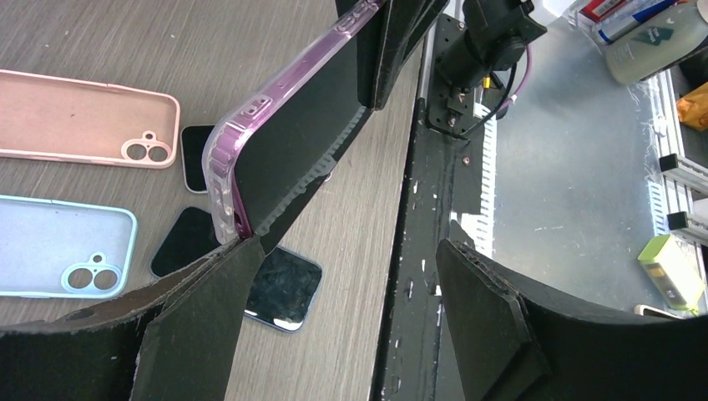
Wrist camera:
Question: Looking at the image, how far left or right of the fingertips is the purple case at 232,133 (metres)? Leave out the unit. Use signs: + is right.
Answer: -0.034

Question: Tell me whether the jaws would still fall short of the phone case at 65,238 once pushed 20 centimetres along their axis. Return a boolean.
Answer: false

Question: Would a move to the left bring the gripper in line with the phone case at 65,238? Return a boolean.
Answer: true

